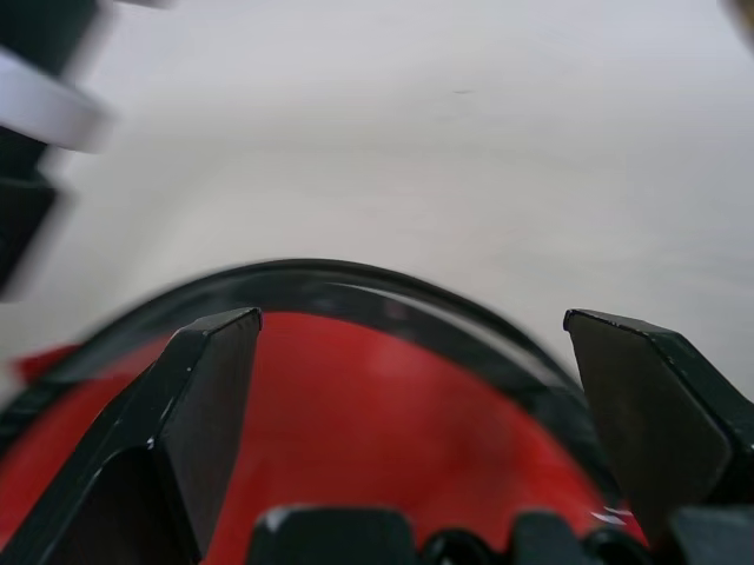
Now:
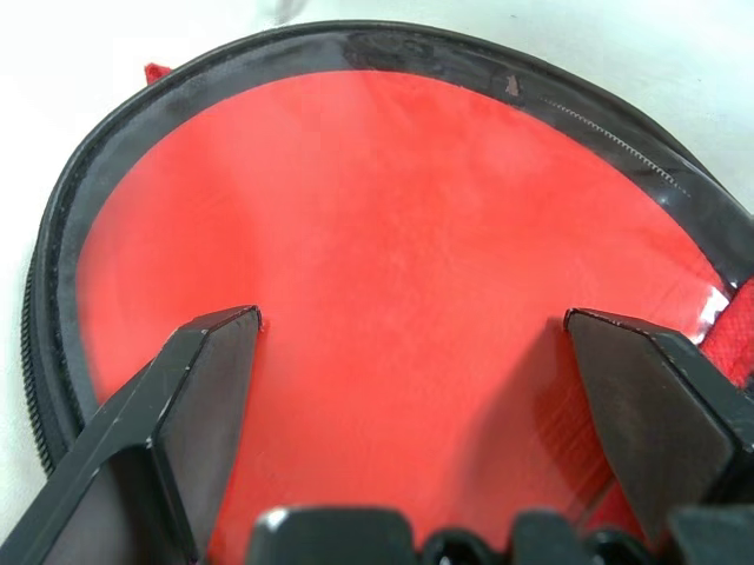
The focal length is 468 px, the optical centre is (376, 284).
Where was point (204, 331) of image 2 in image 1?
on the gripper
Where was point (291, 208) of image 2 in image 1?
hidden
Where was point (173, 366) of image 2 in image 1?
on the gripper
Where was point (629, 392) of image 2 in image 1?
on the gripper
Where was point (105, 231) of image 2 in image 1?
out of view
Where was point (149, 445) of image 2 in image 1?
on the gripper
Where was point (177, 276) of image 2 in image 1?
out of view
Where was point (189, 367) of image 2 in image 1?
on the gripper
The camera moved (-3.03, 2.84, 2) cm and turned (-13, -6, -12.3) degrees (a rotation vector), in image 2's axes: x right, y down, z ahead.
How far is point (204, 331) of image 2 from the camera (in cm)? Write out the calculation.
In image 1: it moves with the camera, so can't triangulate
Depth ≈ 7.5 cm
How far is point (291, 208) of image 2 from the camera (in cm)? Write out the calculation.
In image 1: hidden, so can't triangulate
Depth ≈ 12.4 cm
